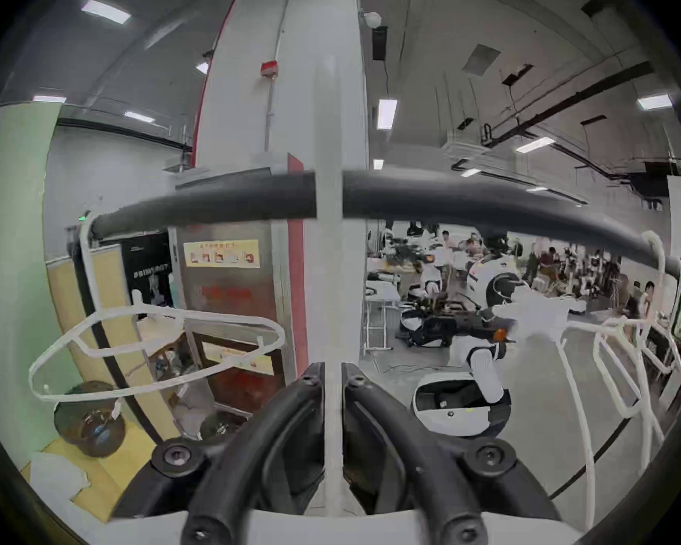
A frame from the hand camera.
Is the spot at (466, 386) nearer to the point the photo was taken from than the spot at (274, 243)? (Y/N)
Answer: N
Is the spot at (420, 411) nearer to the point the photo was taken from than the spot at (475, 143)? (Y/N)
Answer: Y
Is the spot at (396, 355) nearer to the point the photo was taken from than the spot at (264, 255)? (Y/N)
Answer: N
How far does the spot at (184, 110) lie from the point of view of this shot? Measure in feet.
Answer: Close to 11.7ft.
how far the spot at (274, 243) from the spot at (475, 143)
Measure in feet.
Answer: Estimated: 17.9ft.
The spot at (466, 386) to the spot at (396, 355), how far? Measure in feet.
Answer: It comes to 3.3ft.
